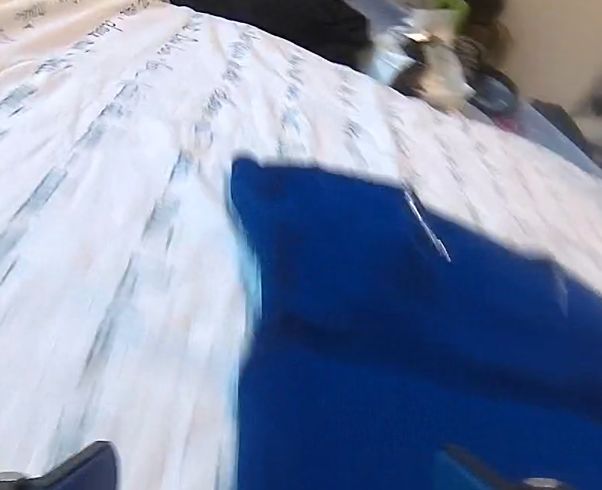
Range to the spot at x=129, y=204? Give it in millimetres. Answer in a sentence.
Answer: The distance between the camera and the spot at x=129, y=204 comes out to 305 mm.
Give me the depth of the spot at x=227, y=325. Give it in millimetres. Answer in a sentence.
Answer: Relative to the camera, the spot at x=227, y=325 sits at a depth of 266 mm.
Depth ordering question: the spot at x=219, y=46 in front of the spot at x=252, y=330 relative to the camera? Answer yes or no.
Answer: No.
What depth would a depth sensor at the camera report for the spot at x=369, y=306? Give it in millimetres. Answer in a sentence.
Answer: The spot at x=369, y=306 sits 320 mm from the camera.
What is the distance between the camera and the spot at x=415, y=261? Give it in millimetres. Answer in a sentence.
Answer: The z-distance from the camera to the spot at x=415, y=261 is 386 mm.
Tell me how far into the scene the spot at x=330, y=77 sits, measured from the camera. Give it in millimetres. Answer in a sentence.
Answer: The spot at x=330, y=77 appears at a camera distance of 646 mm.
